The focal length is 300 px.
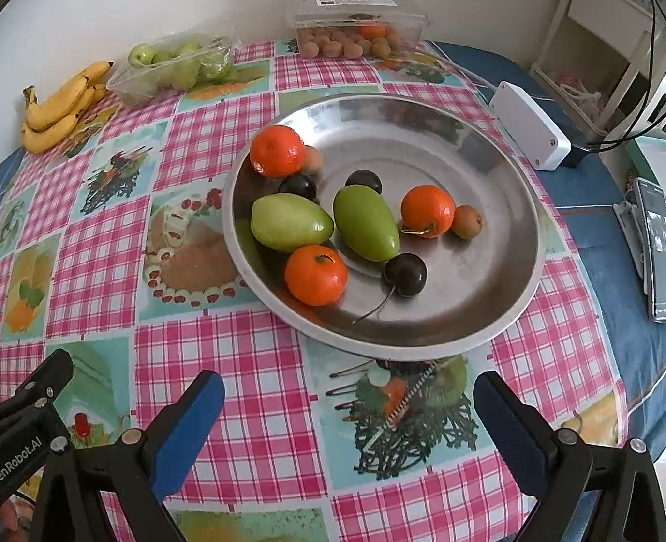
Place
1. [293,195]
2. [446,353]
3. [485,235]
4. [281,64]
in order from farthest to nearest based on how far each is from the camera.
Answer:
[281,64] > [485,235] > [293,195] > [446,353]

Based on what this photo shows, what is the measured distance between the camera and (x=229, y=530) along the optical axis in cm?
12.2

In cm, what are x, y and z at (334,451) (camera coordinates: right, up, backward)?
(0.0, -10.4, -14.9)

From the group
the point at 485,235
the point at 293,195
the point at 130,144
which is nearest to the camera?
the point at 293,195

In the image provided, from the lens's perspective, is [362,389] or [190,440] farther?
[362,389]

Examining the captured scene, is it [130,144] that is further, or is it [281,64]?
[281,64]

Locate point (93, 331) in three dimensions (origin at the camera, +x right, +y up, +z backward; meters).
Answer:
(-0.194, -0.045, -0.178)

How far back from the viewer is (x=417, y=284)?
17.9 centimetres

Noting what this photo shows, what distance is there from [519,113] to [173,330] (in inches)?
15.51

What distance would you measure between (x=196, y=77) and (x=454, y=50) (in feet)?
1.380

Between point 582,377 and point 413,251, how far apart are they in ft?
0.569

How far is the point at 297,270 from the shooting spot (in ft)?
0.555

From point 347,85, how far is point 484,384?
12.98 inches

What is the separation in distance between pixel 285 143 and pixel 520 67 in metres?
0.552

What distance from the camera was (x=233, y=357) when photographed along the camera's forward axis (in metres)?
0.174

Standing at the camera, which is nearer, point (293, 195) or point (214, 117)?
point (293, 195)

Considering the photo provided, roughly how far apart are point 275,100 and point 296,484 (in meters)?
0.346

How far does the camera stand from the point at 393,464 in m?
0.145

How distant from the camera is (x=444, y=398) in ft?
0.534

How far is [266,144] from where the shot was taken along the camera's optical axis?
189mm

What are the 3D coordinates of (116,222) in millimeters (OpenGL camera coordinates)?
(-202, 48, -221)

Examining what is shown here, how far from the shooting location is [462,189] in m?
0.232

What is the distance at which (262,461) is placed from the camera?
0.146 meters
